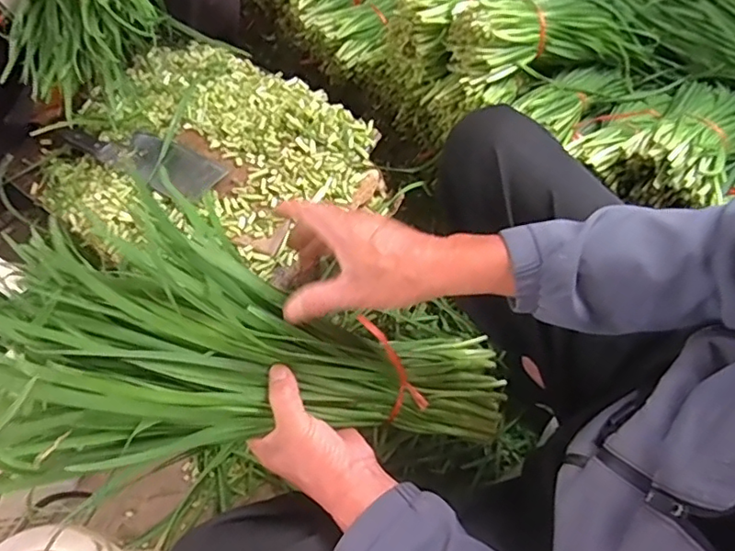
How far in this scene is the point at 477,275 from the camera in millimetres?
442

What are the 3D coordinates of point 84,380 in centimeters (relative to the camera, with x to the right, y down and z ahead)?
(-21.8, 8.1, 44.5)

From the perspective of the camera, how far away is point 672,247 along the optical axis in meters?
0.416

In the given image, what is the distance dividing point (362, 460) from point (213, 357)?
6.11 inches

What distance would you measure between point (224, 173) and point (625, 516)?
0.627m

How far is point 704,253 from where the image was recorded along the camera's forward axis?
408mm

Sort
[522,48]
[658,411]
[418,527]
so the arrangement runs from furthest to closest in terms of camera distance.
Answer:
[522,48] → [418,527] → [658,411]

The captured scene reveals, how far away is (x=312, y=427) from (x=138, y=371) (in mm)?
148

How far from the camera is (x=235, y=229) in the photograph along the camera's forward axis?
75.7 centimetres

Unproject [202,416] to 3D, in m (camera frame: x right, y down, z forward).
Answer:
(-0.135, 0.115, 0.469)

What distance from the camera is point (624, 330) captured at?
463 mm

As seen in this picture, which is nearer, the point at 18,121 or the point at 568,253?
the point at 568,253

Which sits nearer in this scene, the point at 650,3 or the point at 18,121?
the point at 650,3

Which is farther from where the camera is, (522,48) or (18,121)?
(18,121)

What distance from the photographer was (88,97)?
89.2 centimetres

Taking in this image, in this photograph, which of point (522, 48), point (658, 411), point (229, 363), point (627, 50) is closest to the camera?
point (658, 411)

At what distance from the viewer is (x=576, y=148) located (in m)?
0.756

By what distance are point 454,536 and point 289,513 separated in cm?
14.3

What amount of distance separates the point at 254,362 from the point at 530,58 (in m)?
0.598

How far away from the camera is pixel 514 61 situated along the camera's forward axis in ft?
2.603

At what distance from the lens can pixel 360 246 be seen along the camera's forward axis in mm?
442

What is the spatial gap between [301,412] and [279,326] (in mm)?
75

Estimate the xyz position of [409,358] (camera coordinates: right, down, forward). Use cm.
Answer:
(4.1, 8.1, 55.1)
